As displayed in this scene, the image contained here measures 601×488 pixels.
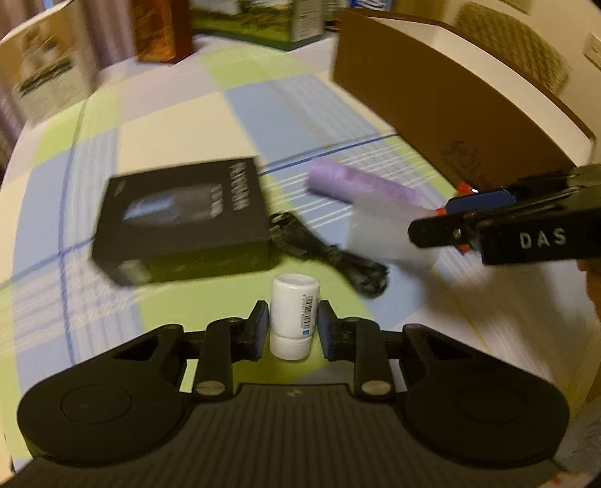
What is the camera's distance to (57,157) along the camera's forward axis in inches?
9.74

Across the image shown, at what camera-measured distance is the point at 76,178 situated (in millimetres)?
232

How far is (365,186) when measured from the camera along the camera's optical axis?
22.7cm

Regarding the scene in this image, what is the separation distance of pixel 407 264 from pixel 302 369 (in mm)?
111

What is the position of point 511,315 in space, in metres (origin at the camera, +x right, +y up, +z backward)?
(0.183, -0.063, -0.189)

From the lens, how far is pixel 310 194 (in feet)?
0.797

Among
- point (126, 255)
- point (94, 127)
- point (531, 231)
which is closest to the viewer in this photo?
point (531, 231)

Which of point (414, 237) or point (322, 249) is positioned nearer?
point (414, 237)

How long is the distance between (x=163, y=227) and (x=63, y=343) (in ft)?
0.426

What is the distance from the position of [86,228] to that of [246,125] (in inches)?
7.79

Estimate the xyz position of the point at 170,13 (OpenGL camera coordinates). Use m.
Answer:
(-0.200, 0.356, -0.293)

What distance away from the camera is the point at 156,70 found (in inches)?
14.42

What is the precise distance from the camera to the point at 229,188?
183 millimetres

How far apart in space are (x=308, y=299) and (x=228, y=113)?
0.256 m

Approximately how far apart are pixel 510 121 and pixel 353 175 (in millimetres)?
152

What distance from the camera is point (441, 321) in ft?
0.614

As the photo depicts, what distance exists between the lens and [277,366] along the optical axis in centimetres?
16.5

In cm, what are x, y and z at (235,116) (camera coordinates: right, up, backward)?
(-7.4, 14.7, -29.7)

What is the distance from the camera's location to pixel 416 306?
0.633 feet

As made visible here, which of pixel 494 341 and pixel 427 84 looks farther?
pixel 427 84

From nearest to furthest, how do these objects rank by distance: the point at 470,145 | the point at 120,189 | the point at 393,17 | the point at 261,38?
1. the point at 120,189
2. the point at 470,145
3. the point at 393,17
4. the point at 261,38

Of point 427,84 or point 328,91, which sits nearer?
point 427,84

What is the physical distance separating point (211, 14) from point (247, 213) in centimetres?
51.9
